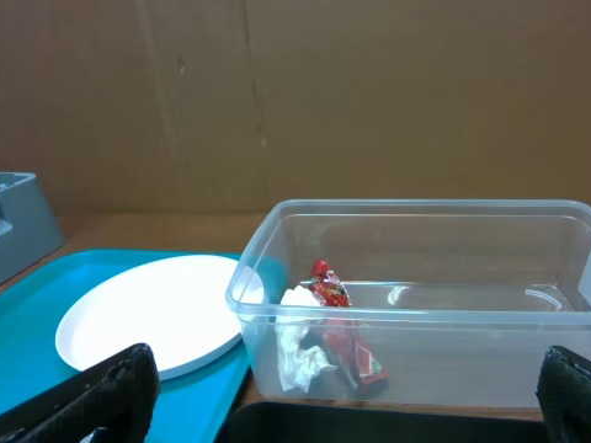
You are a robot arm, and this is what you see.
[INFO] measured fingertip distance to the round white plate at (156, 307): 37.5 cm.
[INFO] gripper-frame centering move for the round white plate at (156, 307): 19.7 cm left, then 18.1 cm down.
